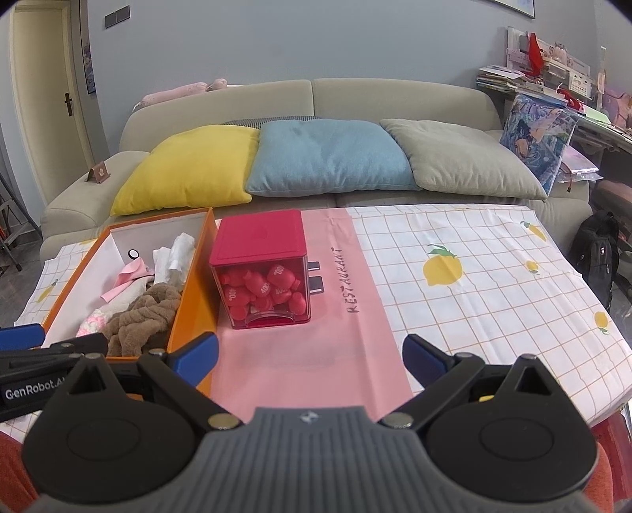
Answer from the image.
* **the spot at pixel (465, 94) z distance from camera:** 1160 mm.
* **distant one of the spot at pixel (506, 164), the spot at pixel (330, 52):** The spot at pixel (330, 52).
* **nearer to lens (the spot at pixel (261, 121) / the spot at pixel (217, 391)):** The spot at pixel (217, 391).
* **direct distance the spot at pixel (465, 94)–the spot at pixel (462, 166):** 882 mm.
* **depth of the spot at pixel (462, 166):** 653 mm.
